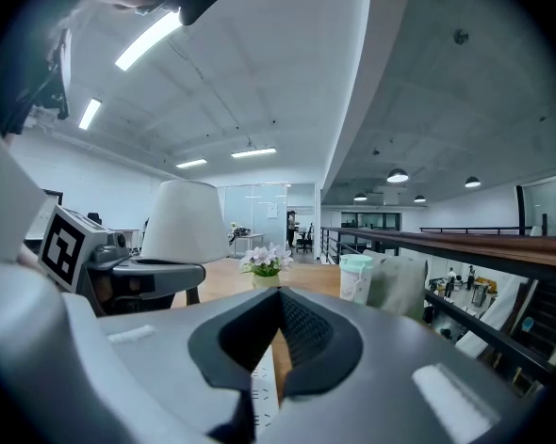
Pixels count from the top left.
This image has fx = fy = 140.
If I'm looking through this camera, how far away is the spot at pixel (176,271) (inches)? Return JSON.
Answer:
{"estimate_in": 5.1}
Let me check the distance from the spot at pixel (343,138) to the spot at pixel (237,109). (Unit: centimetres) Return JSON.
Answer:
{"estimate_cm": 266.1}
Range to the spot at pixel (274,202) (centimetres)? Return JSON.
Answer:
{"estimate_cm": 438.6}
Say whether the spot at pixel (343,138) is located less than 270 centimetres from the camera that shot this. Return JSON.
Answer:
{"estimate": true}
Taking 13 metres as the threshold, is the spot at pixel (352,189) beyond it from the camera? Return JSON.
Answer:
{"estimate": false}
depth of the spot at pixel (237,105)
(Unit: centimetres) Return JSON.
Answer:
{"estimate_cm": 261.9}
